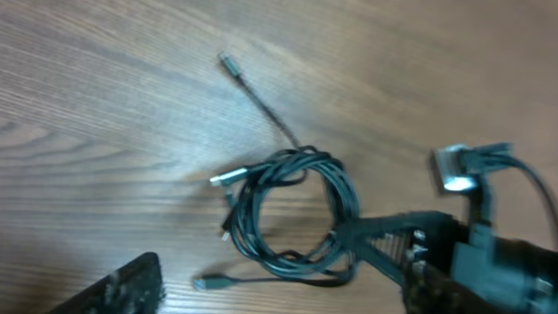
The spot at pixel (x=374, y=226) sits 0.26 meters from the camera.
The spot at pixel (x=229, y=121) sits 0.36 meters from the camera.
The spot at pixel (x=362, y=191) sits 0.43 meters from the camera.
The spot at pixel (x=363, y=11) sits 0.43 meters from the camera.
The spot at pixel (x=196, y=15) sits 0.35 meters from the camera.
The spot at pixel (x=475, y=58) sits 0.52 meters from the camera.
